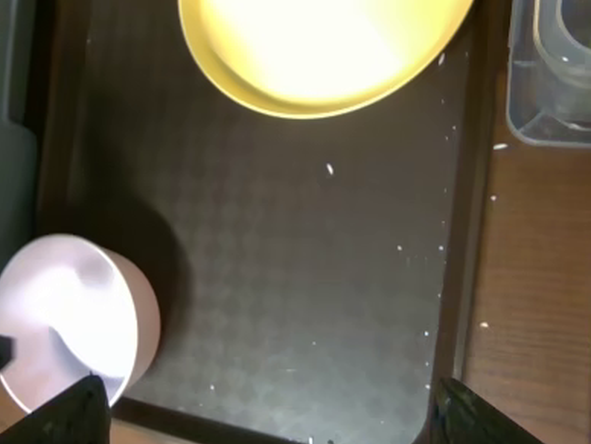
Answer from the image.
1. To get the round pale-yellow plate near [314, 37] straight ahead of the gripper, up or down in its camera view? Reply in plain English.
Up, in the image.
